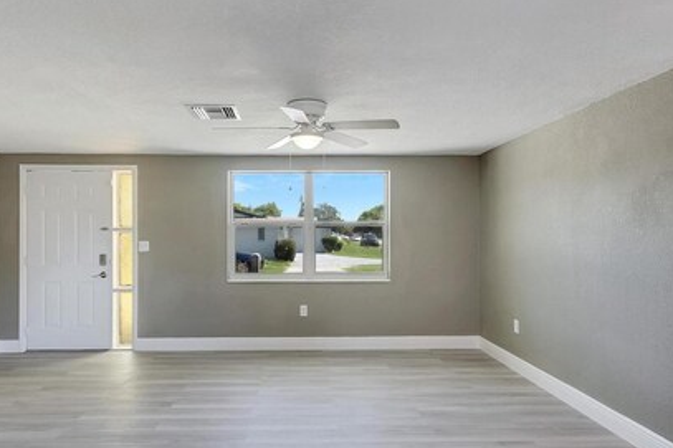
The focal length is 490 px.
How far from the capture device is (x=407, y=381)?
14.8ft

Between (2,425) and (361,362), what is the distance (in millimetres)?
3183

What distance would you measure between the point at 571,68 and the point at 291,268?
3799 mm

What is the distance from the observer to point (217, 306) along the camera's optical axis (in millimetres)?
5629

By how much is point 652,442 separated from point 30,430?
3.97 m

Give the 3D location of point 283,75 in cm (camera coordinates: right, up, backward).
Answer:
(-31, 85, -283)

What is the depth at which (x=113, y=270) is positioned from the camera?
18.2ft

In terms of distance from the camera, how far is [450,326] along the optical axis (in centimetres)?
585

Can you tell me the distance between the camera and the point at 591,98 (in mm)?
3516

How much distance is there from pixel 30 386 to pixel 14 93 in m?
2.60

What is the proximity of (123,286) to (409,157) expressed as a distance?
3776 mm

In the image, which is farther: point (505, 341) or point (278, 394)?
point (505, 341)

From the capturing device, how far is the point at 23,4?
1929mm

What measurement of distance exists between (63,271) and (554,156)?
5.25 metres

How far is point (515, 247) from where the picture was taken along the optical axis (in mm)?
4984

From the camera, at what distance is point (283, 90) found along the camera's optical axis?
3114 mm

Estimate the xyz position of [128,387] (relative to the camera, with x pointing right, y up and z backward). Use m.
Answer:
(-1.83, -1.43, -4.17)

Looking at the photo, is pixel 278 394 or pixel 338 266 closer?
pixel 278 394

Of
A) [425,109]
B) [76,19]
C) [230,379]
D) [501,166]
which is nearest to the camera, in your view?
[76,19]

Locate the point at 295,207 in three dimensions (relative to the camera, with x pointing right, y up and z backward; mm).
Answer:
(-506, 194, -5859)

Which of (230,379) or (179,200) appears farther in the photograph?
(179,200)

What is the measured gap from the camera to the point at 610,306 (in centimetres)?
344

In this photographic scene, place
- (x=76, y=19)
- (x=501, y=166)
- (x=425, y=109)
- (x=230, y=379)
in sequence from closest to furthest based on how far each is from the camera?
(x=76, y=19) → (x=425, y=109) → (x=230, y=379) → (x=501, y=166)
